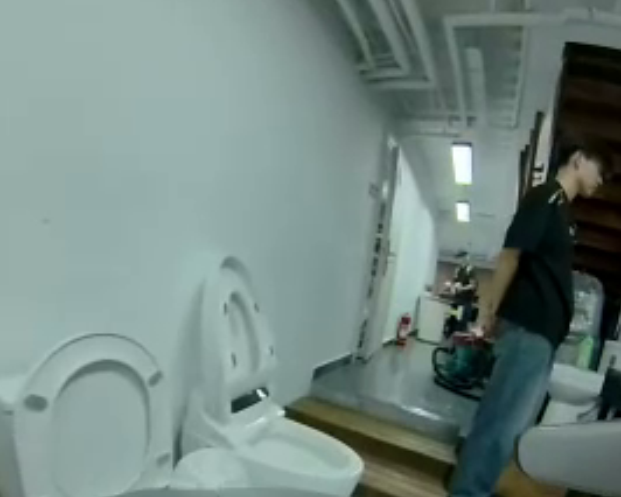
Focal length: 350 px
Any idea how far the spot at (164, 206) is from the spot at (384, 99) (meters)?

approximately 2.720 m

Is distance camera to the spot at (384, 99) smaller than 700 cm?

yes

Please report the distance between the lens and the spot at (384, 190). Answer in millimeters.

approximately 3418 mm

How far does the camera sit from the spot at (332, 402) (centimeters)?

approximately 219.1 cm

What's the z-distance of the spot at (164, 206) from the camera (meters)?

approximately 1.078 m

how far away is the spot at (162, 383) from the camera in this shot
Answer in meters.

approximately 0.678 m

